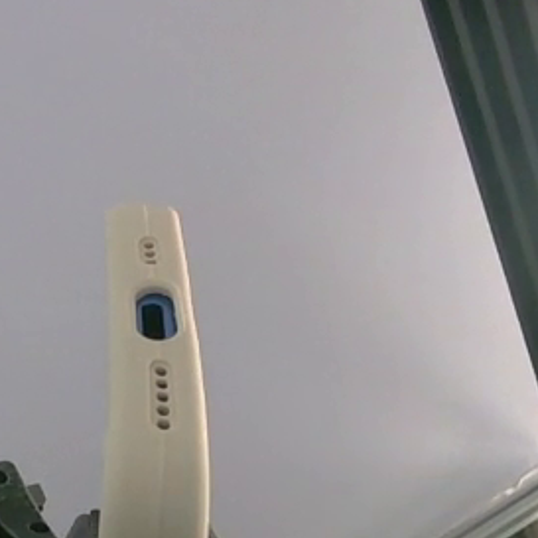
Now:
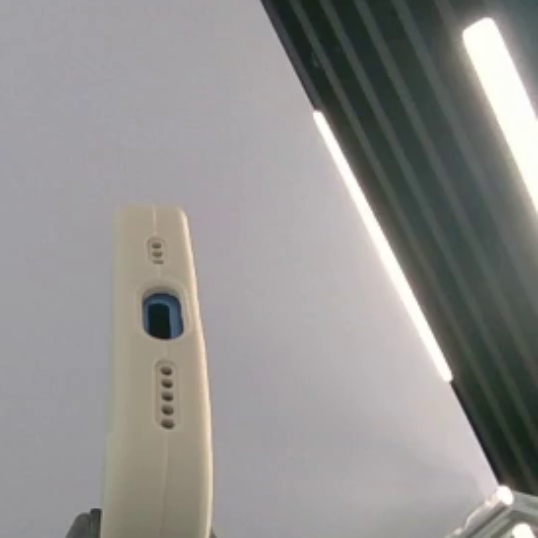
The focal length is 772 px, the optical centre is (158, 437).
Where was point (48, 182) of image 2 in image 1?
[143, 85]
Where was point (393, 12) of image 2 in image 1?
out of view
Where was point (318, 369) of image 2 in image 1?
[392, 312]
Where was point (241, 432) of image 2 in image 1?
[306, 368]
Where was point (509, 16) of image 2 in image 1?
out of view
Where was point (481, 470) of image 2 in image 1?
out of view
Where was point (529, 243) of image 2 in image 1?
out of view
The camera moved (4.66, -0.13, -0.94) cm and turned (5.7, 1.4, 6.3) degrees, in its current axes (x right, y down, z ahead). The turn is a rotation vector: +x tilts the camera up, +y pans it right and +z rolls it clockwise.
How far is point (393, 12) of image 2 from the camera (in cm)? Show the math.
In image 1: out of view, so can't triangulate
Depth ≈ 225.2 cm
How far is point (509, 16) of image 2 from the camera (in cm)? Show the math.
In image 1: out of view, so can't triangulate
Depth ≈ 191.6 cm
